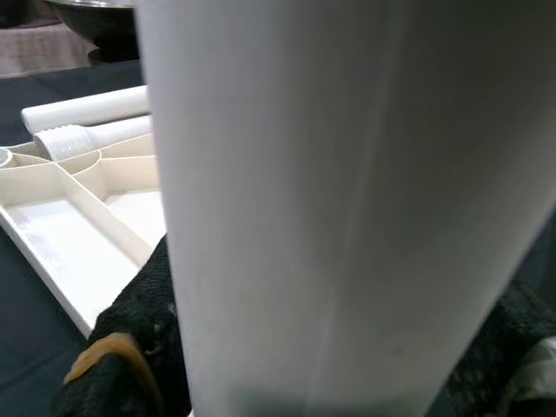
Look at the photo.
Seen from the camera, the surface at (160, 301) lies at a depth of 65 mm.
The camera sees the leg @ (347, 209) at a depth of 49 mm.
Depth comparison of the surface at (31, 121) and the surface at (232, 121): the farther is the surface at (31, 121).
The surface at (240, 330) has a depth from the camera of 62 mm.
